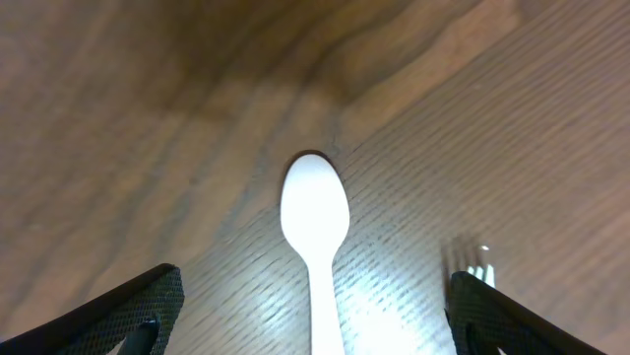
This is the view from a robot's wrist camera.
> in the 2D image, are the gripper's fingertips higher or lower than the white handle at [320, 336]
Higher
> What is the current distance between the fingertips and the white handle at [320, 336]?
Around 99 millimetres
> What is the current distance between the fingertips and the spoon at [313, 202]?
Around 67 millimetres
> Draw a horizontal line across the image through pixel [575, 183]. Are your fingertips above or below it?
Below
